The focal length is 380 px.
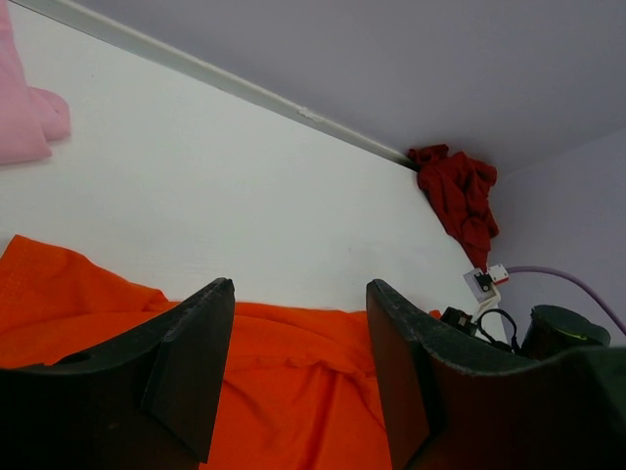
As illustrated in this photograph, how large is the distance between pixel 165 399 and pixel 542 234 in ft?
3.009

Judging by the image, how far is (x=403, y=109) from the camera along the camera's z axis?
63.7cm

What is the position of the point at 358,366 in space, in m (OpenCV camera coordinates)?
(0.053, 0.157, 0.475)

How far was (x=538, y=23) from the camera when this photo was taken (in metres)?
0.483

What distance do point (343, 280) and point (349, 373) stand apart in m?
0.125

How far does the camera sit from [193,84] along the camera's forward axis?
46.1cm

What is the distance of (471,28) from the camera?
0.484 meters

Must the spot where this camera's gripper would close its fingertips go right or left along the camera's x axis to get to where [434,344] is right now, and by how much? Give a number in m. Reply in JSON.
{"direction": "right", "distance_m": 0.031}

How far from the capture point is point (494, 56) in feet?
1.748

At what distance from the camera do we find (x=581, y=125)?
72.5cm

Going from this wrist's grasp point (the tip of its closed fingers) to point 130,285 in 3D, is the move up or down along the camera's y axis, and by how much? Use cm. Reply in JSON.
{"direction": "down", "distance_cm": 2.2}

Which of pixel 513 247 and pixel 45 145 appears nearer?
pixel 45 145

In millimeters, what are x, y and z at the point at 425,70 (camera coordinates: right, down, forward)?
(159, -246, 550)

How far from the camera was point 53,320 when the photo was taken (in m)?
0.287

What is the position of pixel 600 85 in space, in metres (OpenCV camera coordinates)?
(0.460, -0.250, 0.612)

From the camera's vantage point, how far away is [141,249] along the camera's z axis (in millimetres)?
358

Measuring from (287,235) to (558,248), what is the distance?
637 mm

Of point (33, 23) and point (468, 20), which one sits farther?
point (468, 20)

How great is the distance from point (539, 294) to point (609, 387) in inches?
36.00

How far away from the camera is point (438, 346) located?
79 millimetres

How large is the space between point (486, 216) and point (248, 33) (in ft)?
1.993

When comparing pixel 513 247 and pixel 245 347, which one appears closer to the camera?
pixel 245 347

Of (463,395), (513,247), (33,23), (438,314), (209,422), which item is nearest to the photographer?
(463,395)

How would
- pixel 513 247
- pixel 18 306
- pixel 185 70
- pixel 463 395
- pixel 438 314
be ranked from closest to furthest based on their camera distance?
pixel 463 395
pixel 18 306
pixel 185 70
pixel 438 314
pixel 513 247

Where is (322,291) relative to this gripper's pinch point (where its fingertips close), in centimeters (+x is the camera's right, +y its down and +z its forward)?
(1.4, 4.9, 34.5)

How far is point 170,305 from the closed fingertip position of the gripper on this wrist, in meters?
0.241

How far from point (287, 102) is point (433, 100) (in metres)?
0.240
